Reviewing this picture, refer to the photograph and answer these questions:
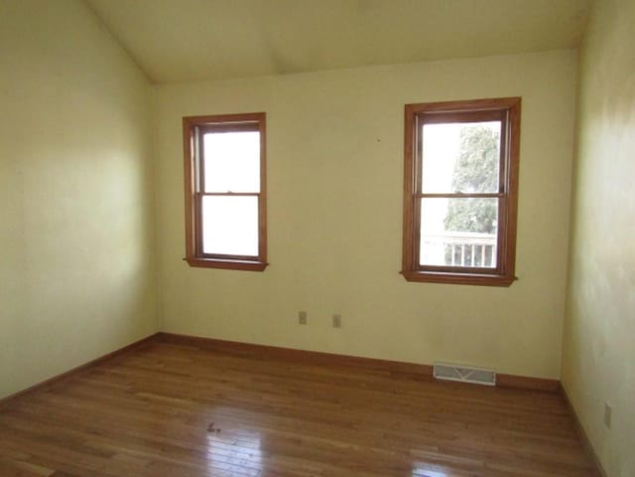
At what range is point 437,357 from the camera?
10.8 ft

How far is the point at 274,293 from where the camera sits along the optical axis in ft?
12.2

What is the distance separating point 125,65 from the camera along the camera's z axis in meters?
3.62

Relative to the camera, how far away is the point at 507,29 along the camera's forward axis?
2.81m

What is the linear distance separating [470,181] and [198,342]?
9.80 ft

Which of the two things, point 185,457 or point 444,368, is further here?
point 444,368

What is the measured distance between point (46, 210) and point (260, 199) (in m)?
1.68

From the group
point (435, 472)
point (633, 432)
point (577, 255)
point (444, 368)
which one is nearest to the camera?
point (633, 432)

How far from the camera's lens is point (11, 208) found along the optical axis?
8.93ft

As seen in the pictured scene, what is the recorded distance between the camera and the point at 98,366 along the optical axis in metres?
3.44

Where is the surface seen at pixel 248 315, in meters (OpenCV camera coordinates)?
(-0.67, 0.74, 3.81)

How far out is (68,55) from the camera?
3.09 m

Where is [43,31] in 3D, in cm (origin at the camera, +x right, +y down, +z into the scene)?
(-201, -152, 289)

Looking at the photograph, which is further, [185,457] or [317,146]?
[317,146]

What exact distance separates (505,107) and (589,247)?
125 cm

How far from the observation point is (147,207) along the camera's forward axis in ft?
13.0

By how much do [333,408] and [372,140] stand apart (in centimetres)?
213

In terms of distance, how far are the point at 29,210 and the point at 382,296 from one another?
279 cm

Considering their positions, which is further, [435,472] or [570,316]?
[570,316]

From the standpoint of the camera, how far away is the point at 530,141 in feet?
9.78

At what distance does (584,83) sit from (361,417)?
8.89ft

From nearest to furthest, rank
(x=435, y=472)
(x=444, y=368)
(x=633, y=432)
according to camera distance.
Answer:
(x=633, y=432) → (x=435, y=472) → (x=444, y=368)

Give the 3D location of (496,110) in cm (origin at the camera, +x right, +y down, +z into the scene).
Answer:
(141, -101, 311)
